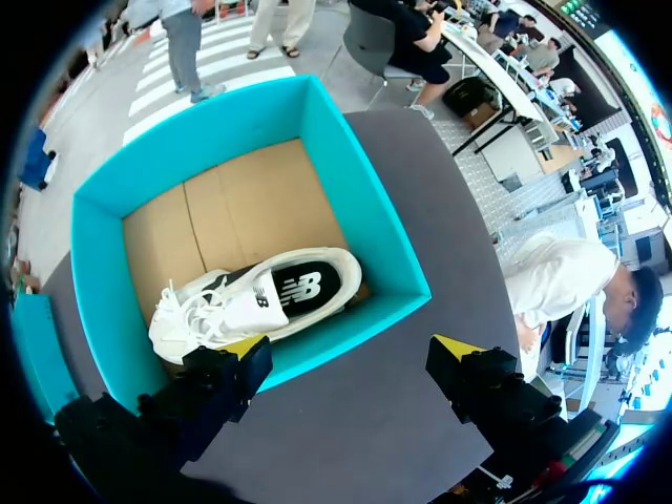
**Question:** What's the camera depth reading for the spot at pixel <402, 90>, in centimetres? Answer in JSON.
**Answer:** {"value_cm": 153.1}

**Question:** Which is the more faraway one, the spot at pixel <415, 215> or the spot at pixel <380, 265>? Answer in JSON.
**Answer:** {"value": "spot at pixel <415, 215>"}

**Question:** At what distance from the camera does the spot at pixel <350, 337> appear, in centimetres? Answer in JSON.
**Answer:** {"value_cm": 18.0}

**Question:** between the spot at pixel <286, 131> and the spot at pixel <354, 282> which is further from camera
Answer in JSON.
**Answer:** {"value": "spot at pixel <286, 131>"}

**Question:** Straight-line distance, the spot at pixel <354, 282> to the spot at pixel <286, 131>, in centimetres? Answer in JSON.
**Answer:** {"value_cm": 26.3}

**Question:** How far from the camera would you say the spot at pixel <292, 206> is, in centimetres? Answer in JSON.
**Answer:** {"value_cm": 31.1}

**Question:** Could you tell me how far apart the spot at pixel <415, 215> and the spot at pixel <350, 337> really are, in centimetres? Answer in JSON.
**Answer:** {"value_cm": 27.1}

